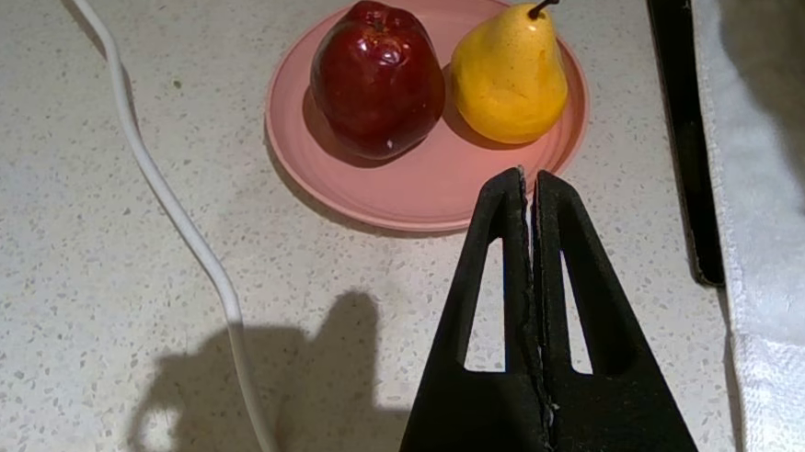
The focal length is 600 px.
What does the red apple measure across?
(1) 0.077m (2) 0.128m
1

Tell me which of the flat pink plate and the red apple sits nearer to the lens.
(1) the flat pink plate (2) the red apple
2

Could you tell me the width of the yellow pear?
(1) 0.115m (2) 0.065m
2

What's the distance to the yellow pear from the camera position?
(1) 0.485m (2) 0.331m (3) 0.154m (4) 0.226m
2

